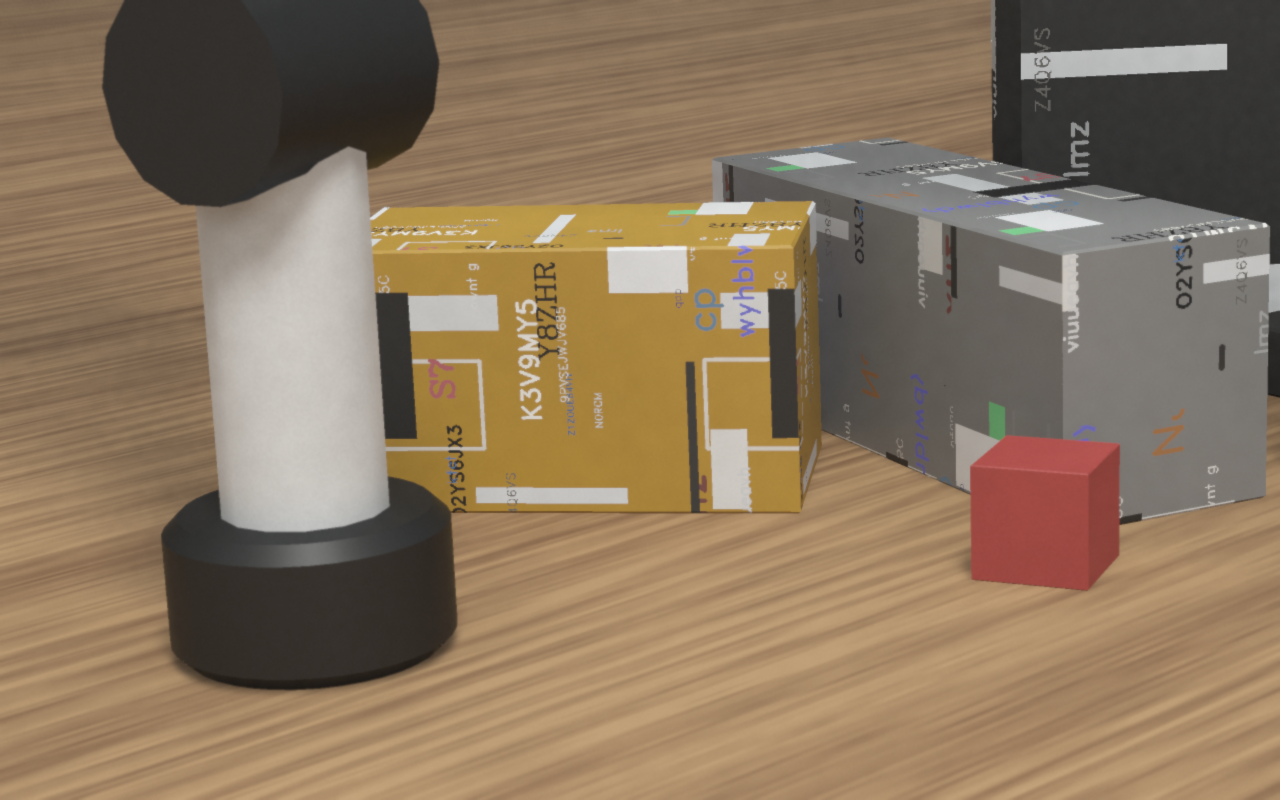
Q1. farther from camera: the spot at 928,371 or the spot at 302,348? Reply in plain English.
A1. Seen from the camera, of the spot at 928,371 and the spot at 302,348 the further one is the spot at 928,371.

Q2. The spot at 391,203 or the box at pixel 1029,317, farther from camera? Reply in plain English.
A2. In this photo, of the spot at 391,203 and the box at pixel 1029,317, the more distant one is the spot at 391,203.

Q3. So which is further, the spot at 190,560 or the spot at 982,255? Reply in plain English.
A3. Of the spot at 190,560 and the spot at 982,255, the camera is farther from the spot at 982,255.

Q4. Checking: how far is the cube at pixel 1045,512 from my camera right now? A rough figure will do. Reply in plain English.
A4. Along the camera's viewing axis, the cube at pixel 1045,512 is 26in out.

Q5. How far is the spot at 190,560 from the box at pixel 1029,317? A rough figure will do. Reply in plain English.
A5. The spot at 190,560 and the box at pixel 1029,317 sit about 9in from each other.

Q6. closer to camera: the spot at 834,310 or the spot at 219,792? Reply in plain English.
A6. Comparing the spot at 834,310 and the spot at 219,792, the smaller distance from the camera belongs to the spot at 219,792.

